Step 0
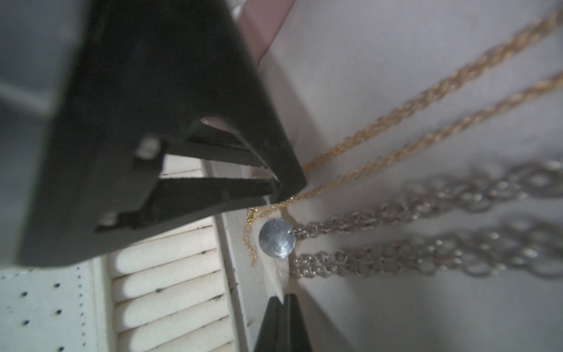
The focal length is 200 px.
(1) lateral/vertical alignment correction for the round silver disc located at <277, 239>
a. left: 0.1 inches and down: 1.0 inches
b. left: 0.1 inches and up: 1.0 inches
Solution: b
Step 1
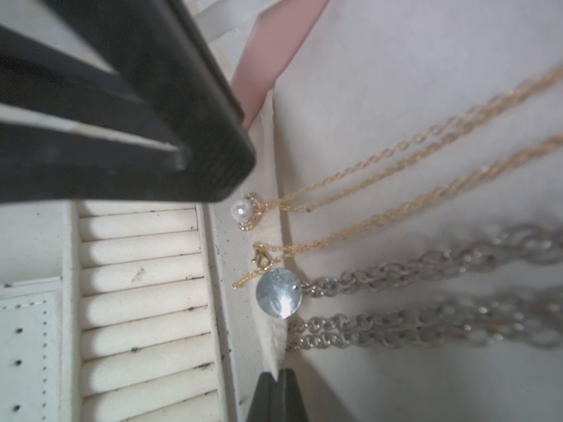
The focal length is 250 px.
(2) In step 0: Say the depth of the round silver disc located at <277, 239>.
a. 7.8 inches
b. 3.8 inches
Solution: b
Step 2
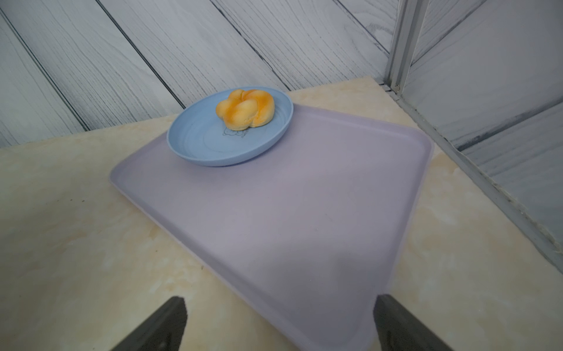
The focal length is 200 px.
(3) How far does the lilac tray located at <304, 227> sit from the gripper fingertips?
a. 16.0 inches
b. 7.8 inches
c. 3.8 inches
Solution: c
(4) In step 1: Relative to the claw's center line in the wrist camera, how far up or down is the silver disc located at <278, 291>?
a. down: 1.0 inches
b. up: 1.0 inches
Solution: b
